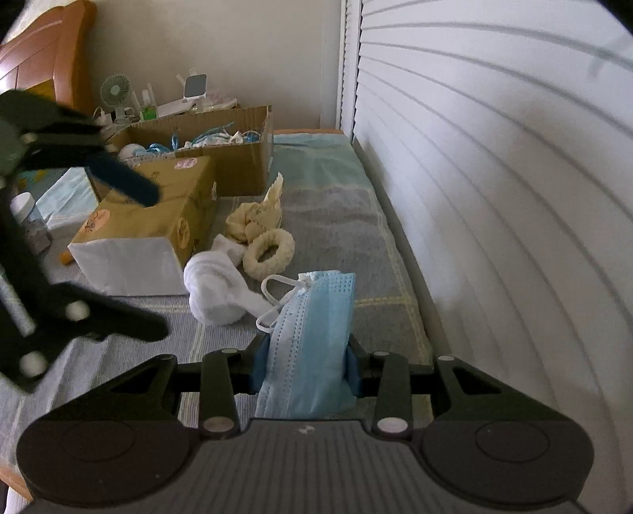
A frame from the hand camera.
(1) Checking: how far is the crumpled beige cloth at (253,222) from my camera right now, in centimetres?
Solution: approximately 23.6 cm
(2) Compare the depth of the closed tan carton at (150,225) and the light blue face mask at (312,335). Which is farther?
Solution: the closed tan carton
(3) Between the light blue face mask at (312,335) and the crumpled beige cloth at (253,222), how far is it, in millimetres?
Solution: approximately 134 mm
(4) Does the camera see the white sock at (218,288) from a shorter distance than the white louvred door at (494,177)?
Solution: no
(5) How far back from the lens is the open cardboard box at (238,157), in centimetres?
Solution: approximately 27.4 cm
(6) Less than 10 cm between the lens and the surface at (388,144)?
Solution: no
